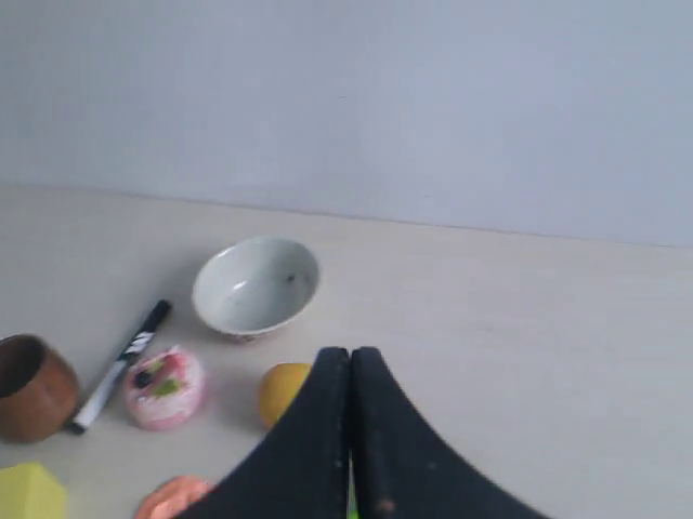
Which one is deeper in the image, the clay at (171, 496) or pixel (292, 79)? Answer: pixel (292, 79)
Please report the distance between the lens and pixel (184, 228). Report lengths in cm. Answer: about 68.4 cm
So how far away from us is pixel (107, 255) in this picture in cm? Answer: about 65.9 cm
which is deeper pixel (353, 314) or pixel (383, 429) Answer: pixel (353, 314)
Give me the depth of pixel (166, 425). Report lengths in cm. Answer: about 48.3 cm
